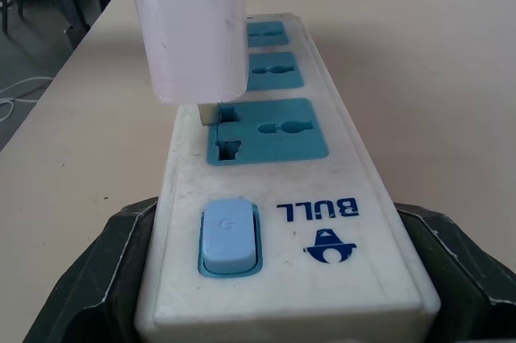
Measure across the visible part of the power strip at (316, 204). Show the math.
Real size: about 5.7 cm
Edges: (165, 173), (402, 222)
Apparent size = sqrt((402 - 165)^2 + (222 - 173)^2) = 242 px
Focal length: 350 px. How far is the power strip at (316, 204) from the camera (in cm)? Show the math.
Distance = focal length * real size / apparent size = 350 * 5.7 / 242 = 8.2 cm
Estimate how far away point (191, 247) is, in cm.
7.2
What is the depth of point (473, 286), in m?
0.059
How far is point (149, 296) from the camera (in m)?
0.064
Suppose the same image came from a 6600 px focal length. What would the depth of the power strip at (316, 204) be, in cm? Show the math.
Distance = focal length * real size / apparent size = 6600 * 5.7 / 242 = 155.5 cm
